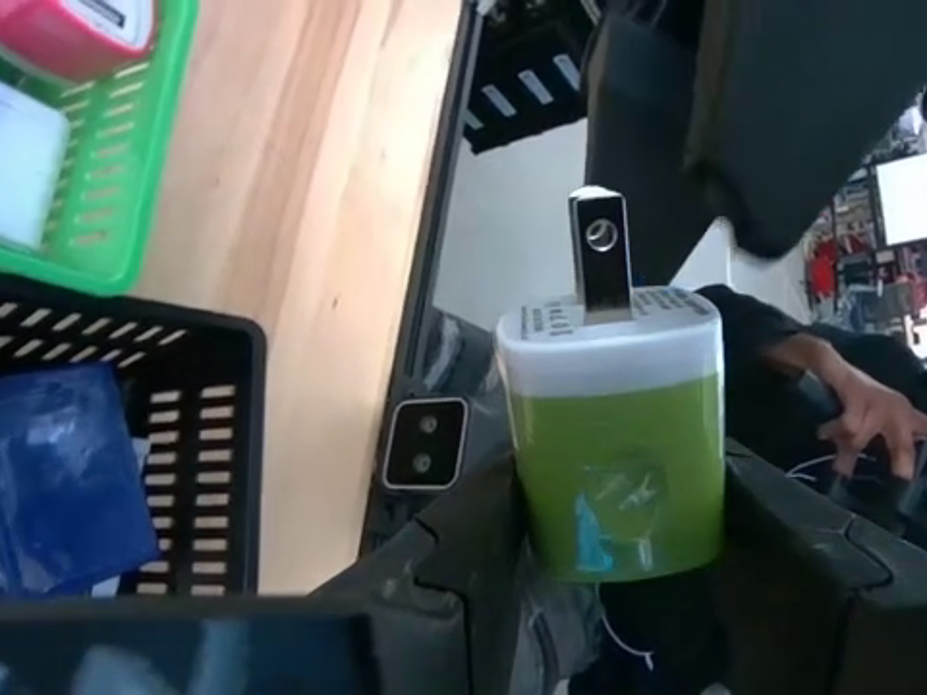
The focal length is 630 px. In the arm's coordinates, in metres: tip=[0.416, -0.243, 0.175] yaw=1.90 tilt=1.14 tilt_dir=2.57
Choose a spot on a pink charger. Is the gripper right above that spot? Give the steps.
Pink charger: pixel (70, 39)
Spot straight below the gripper: (149, 481)
Error right in the image ~ -0.045 m
Error up in the image ~ 0.120 m
Image right, in the arm's axes = (cos(yaw), sin(yaw)) = (cos(1.90), sin(1.90)) = (-0.323, 0.946)
Image up, in the arm's axes = (-sin(yaw), cos(yaw)) = (-0.946, -0.323)
Move = error right * image right + error up * image up = -0.045 * (-0.323, 0.946) + 0.120 * (-0.946, -0.323) = (-0.099, -0.081) m
Goal = tip + move = (0.416, -0.243) + (-0.099, -0.081) = (0.317, -0.324) m
Distance to move = sqrt((-0.099)**2 + (-0.081)**2) = 0.128 m
Lined up (within 0.02 m)? 0.128 >= 0.02, so no
